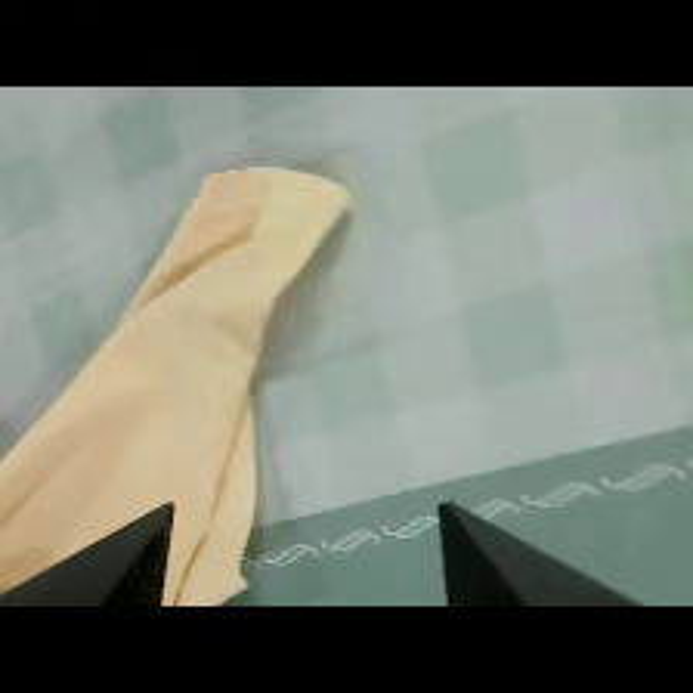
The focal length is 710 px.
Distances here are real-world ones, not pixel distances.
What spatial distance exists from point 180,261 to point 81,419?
0.361 ft

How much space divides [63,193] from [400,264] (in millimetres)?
202

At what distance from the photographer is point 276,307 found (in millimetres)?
374

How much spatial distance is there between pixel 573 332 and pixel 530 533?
10.0 centimetres

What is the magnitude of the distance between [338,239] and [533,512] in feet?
0.54

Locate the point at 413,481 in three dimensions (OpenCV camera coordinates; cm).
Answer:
(5.8, 5.0, 36.5)

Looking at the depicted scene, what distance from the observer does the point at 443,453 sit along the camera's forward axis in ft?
1.17

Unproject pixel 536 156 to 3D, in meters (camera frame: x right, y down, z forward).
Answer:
(0.106, -0.103, 0.319)

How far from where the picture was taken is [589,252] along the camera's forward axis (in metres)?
0.32

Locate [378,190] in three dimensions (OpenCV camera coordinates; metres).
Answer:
(0.038, -0.095, 0.346)

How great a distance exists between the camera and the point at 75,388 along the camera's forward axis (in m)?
0.41

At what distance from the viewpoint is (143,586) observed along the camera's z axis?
168mm

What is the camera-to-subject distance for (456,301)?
1.125 feet

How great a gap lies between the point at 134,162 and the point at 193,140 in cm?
3.8

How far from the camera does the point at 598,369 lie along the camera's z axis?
326 millimetres

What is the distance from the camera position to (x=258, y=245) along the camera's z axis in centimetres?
36.5

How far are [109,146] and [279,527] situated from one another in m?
0.23

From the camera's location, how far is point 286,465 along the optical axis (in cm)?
38.9
